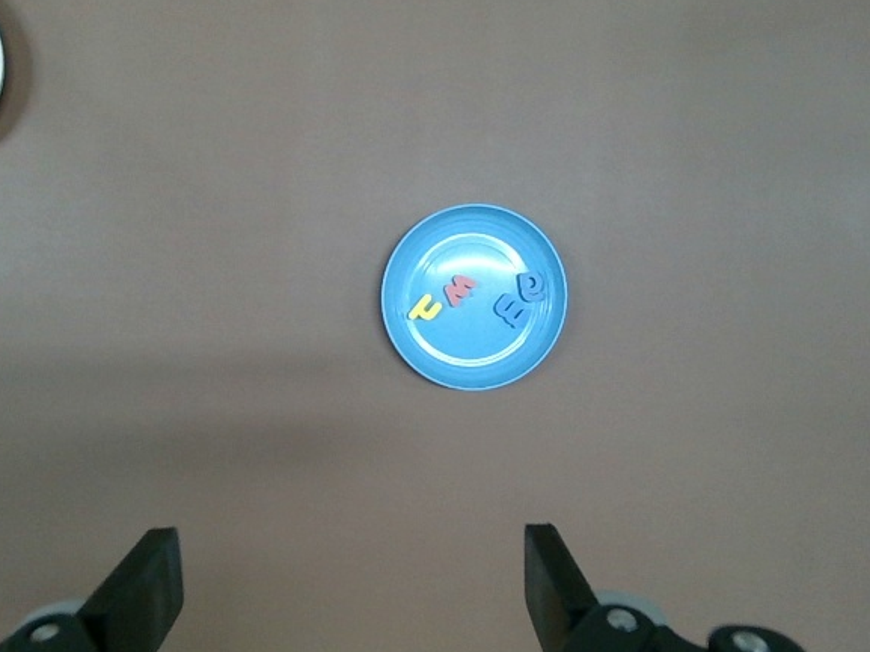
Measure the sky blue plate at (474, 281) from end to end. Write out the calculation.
Actual size ≈ 19.8 cm
Edge pixels: (474, 204), (474, 390)
Apparent size = 390 - 204 = 186 px
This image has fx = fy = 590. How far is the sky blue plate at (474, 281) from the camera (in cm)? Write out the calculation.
Depth = focal length * actual size / apparent size = 590 * 19.8 / 186 = 62.8 cm
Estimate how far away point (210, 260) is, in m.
0.634
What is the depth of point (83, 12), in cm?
61.3
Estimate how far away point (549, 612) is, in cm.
12.6
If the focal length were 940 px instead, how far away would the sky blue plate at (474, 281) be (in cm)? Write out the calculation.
Depth = focal length * actual size / apparent size = 940 * 19.8 / 186 = 100.1 cm
